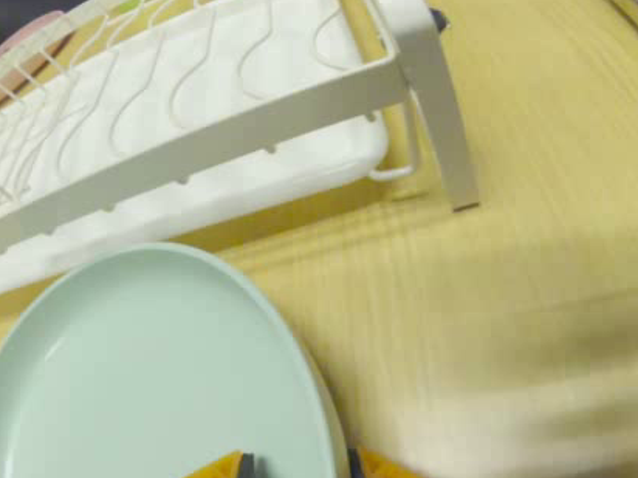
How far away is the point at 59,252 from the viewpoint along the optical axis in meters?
0.217

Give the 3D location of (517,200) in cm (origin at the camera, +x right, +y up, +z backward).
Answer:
(7.5, 1.7, -17.7)

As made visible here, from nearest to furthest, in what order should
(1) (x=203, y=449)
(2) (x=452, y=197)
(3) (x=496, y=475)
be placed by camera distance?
(3) (x=496, y=475)
(1) (x=203, y=449)
(2) (x=452, y=197)

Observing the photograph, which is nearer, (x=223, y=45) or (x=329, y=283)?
(x=329, y=283)

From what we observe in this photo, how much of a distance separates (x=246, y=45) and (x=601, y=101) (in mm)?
222

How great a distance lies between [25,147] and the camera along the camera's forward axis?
1.119ft

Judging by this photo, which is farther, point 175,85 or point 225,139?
point 175,85

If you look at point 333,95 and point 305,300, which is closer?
point 333,95

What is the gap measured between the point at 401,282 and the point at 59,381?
16.0 centimetres

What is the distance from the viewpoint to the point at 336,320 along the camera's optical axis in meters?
0.174

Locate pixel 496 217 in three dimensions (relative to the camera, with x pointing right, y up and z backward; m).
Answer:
(0.065, 0.010, -0.176)

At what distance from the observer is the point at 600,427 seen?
0.393 feet

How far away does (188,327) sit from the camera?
18.1 centimetres

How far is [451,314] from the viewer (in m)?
0.160

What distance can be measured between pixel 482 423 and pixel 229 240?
0.134 meters

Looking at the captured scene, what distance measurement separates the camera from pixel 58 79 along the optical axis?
396 millimetres

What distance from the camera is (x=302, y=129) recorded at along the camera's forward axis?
146mm

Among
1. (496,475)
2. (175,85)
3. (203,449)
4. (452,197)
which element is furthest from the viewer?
(175,85)

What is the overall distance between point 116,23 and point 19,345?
462 millimetres

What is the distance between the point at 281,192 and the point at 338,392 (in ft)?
0.288

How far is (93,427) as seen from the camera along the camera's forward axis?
178 millimetres

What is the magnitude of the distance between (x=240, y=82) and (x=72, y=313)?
173mm

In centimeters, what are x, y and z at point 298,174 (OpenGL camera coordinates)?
(-0.8, 2.9, -19.0)
